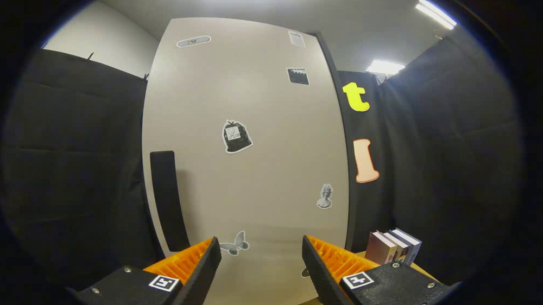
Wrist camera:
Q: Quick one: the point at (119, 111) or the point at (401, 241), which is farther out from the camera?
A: point at (119, 111)
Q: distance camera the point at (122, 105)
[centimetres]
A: 84.1
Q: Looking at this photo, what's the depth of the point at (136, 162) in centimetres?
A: 88.9
